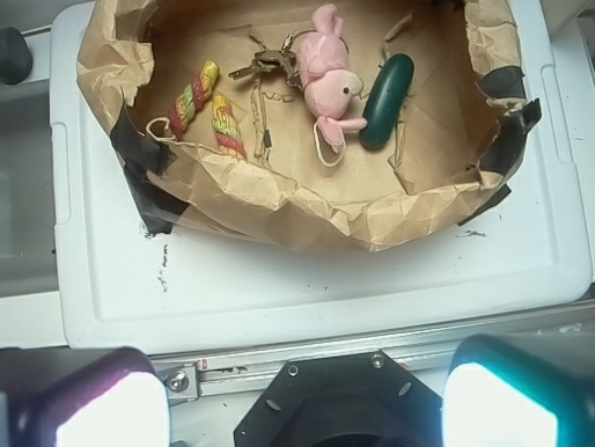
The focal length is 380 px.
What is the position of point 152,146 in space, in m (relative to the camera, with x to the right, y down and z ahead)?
(-0.075, -0.040, 0.196)

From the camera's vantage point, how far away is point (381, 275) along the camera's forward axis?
28.4 centimetres

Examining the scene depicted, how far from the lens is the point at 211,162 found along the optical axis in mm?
191

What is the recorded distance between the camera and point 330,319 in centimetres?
28.1

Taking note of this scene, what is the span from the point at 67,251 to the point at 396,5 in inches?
12.91

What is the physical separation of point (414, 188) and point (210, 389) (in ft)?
0.72

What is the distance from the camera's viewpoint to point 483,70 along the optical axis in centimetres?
20.9

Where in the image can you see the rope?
(226, 125)

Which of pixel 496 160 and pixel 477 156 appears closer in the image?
pixel 496 160

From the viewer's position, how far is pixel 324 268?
0.28m

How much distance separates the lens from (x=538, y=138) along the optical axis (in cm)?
30.0

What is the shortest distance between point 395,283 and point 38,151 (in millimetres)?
313

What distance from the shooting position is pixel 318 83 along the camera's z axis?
27.4cm

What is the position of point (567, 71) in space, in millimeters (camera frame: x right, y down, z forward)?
(227, -128, 308)

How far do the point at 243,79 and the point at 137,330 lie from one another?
0.21 metres

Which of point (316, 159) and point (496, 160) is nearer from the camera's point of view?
point (496, 160)

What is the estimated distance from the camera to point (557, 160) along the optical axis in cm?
29.7
